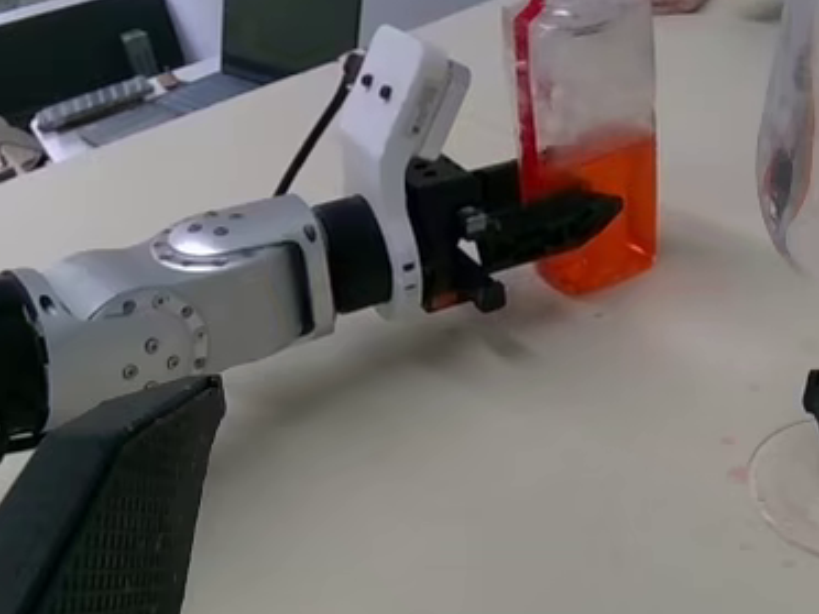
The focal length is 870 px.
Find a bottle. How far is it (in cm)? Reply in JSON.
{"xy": [580, 45], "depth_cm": 34.7}
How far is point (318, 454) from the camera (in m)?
0.355
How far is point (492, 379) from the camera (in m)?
0.373
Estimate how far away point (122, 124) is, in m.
1.029
